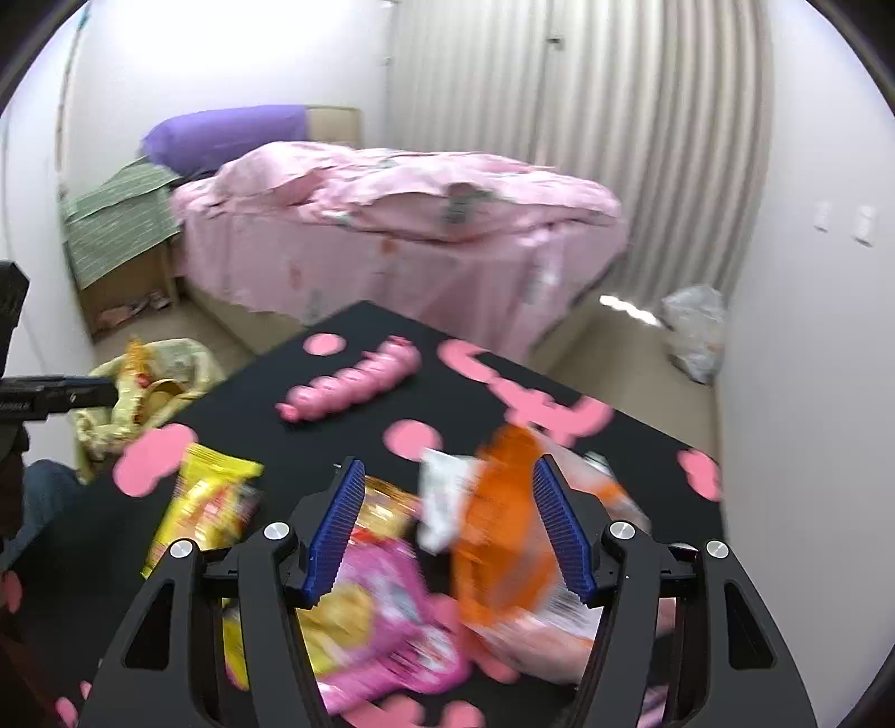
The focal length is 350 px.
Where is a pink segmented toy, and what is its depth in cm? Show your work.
Pixel: (352, 386)
Edges: (342, 369), (360, 404)
Apparent size = √((360 - 342)² + (404 - 369)²) = 39 px
True size ≈ 3.7 cm
Depth = focal length · true size / apparent size = 350 · 3.7 / 39 = 33.2 cm
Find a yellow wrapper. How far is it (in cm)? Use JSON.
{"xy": [206, 498], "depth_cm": 19.0}
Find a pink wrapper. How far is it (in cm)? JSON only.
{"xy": [380, 616], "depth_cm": 15.3}
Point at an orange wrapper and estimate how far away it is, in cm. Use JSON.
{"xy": [503, 531], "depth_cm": 18.8}
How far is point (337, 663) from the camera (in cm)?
13.2
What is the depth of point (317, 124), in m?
1.799
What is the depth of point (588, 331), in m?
1.613
